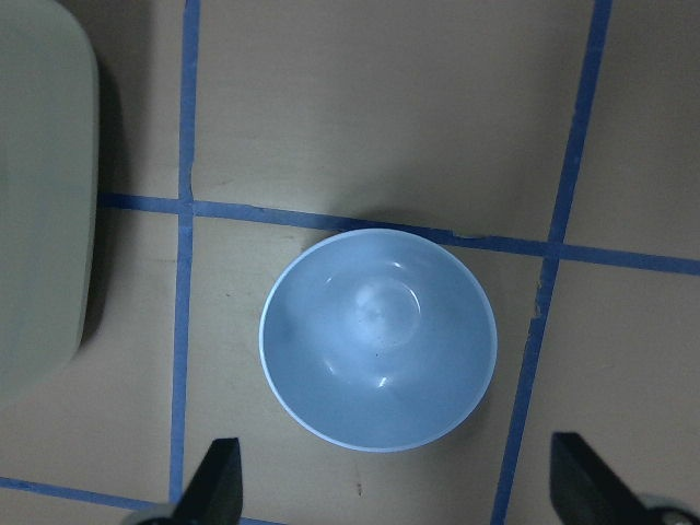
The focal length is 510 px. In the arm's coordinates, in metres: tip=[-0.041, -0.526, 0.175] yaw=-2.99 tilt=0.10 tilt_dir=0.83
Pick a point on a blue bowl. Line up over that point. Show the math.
Blue bowl: pixel (377, 325)
Spot straight below the gripper: (394, 304)
Gap right in the image ≈ -0.012 m
Gap up in the image ≈ -0.015 m
Image right, in the arm's axes = (cos(yaw), sin(yaw)) = (cos(-2.99), sin(-2.99)) = (-0.989, -0.151)
Image up, in the arm's axes = (-sin(yaw), cos(yaw)) = (0.151, -0.989)
Move = gap right × image right + gap up × image up = -0.012 × (-0.989, -0.151) + (-0.015) × (0.151, -0.989) = (0.010, 0.017) m
Target = tip + move = (-0.041, -0.526) + (0.010, 0.017) = (-0.031, -0.509) m
Length of the move = √(0.010² + 0.017²) = 0.01972 m
Lined up before the move (within 0.02 m)? 0.01972 < 0.02, so yes
